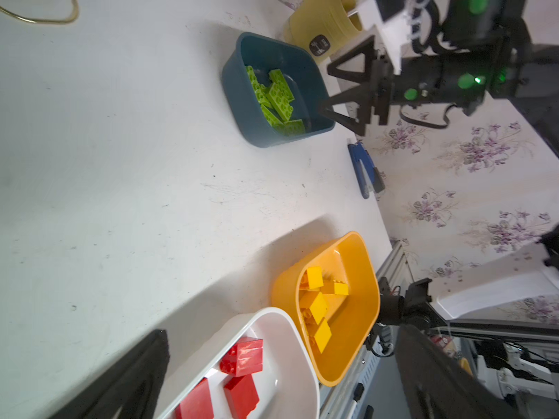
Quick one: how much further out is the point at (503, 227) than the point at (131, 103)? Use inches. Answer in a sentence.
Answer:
From the viewpoint, the point at (503, 227) is farther than the point at (131, 103) by approximately 14.6 in.
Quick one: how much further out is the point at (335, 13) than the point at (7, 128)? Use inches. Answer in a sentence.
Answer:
From the viewpoint, the point at (335, 13) is farther than the point at (7, 128) by approximately 9.1 in.
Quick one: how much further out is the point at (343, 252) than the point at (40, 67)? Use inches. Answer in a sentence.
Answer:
From the viewpoint, the point at (343, 252) is farther than the point at (40, 67) by approximately 10.7 in.
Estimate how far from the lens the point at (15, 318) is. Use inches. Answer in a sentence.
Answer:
The range from the camera to the point at (15, 318) is 7.3 in.
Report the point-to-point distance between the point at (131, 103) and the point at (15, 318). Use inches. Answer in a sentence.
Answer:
Measured in 3D, the distance from the point at (131, 103) to the point at (15, 318) is 8.6 in.
